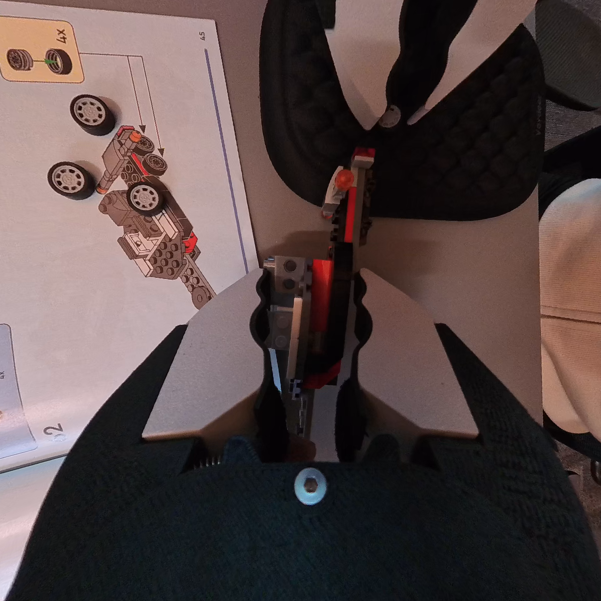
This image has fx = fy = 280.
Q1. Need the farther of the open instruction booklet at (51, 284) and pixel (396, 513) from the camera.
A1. open instruction booklet at (51, 284)

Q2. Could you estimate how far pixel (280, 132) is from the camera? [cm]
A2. 13.6

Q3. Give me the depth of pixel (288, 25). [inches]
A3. 5.1

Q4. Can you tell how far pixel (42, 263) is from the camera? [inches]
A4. 5.0

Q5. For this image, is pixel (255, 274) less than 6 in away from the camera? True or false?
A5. true

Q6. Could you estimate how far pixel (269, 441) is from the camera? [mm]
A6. 111

